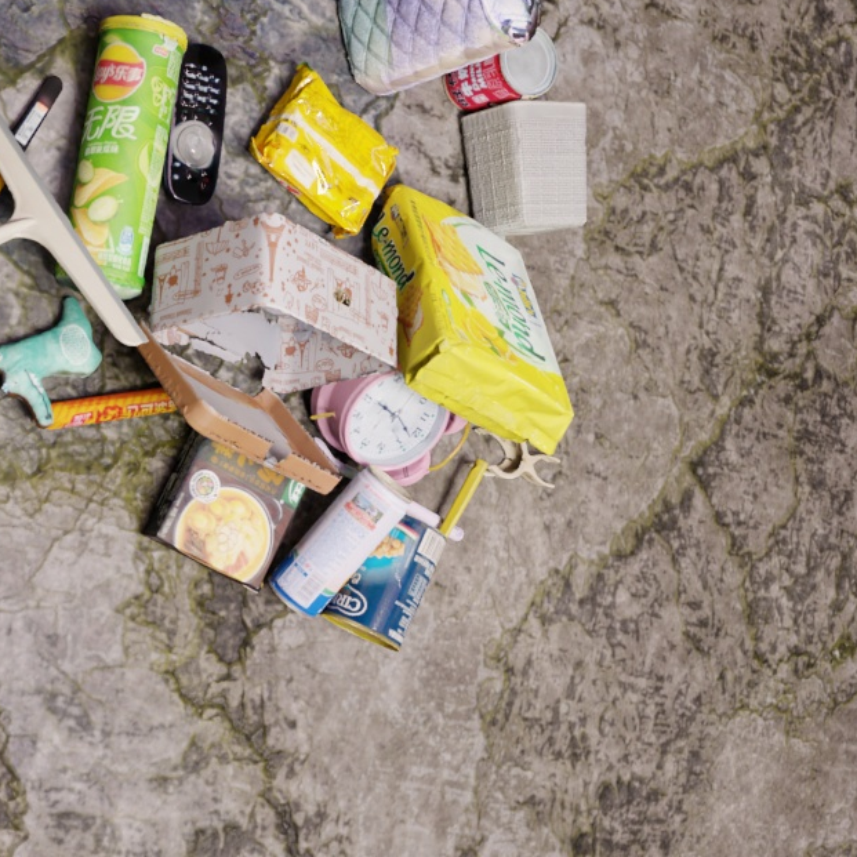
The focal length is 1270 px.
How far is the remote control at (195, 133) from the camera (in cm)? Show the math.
Edges: (210, 45), (186, 204)
Actual size across the line of sight ≈ 13.5 cm
Size in pixels = √((210 − 186)² + (204 − 45)²) = 161 px
Depth = focal length × actual size ÷ size in pixels = 1270 × 13.5 ÷ 161 = 106.5 cm
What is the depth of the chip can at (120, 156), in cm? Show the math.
Edges: (162, 19), (115, 291)
Actual size across the line of sight ≈ 22.0 cm
Size in pixels = √((162 − 115)² + (291 − 19)²) = 276 px
Depth = focal length × actual size ÷ size in pixels = 1270 × 22.0 ÷ 276 = 101.2 cm
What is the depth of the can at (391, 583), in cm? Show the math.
Edges: (416, 519), (357, 635)
Actual size across the line of sight ≈ 11.5 cm
Size in pixels = √((416 − 357)² + (635 − 519)²) = 130 px
Depth = focal length × actual size ÷ size in pixels = 1270 × 11.5 ÷ 130 = 112.3 cm
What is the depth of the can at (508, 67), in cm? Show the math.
Edges: (453, 102), (556, 52)
Actual size across the line of sight ≈ 10.6 cm
Size in pixels = √((556 − 453)² + (102 − 52)²) = 114 px
Depth = focal length × actual size ÷ size in pixels = 1270 × 10.6 ÷ 114 = 118.1 cm
